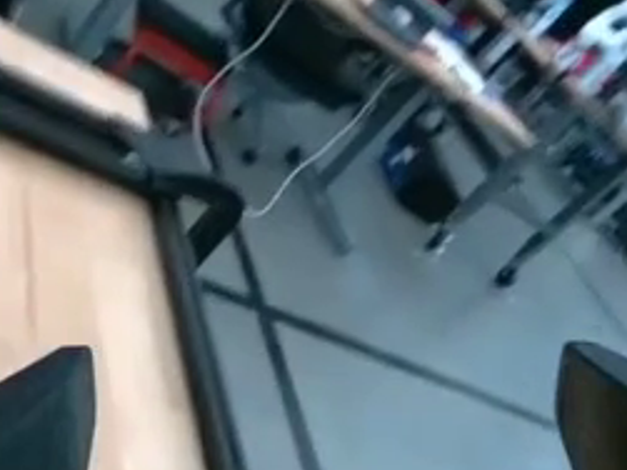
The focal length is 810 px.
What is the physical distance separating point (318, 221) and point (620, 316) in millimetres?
2315

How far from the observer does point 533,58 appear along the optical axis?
359.5 centimetres

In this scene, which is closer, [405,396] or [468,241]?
[405,396]

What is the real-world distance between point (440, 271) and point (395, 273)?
430 mm

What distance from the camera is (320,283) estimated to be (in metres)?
2.728

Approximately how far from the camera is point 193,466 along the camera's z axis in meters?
0.486

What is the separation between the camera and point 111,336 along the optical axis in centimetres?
51.9

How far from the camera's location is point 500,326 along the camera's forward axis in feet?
11.751

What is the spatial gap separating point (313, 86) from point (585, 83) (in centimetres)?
122.1

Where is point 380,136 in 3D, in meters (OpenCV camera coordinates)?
(0.255, -0.384, 3.193)

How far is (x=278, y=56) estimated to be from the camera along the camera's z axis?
2818mm

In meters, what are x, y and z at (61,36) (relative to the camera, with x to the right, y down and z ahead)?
(-0.823, -0.645, 2.567)

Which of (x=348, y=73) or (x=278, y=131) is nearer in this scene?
(x=348, y=73)

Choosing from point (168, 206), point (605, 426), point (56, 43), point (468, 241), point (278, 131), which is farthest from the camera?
point (468, 241)

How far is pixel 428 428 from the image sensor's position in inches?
98.76

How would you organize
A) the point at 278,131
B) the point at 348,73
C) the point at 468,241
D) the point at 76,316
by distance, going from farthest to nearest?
the point at 468,241, the point at 278,131, the point at 348,73, the point at 76,316

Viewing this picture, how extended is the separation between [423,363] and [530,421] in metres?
0.569

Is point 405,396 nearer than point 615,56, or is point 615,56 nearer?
point 405,396

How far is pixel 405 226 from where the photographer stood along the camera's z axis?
3.671 m

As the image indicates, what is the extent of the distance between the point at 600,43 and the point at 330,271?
153.3 centimetres

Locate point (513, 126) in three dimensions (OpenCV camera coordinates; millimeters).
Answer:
(698, -383, 2926)

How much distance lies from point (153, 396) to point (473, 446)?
228.0cm

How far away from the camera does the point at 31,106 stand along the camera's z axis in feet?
2.045
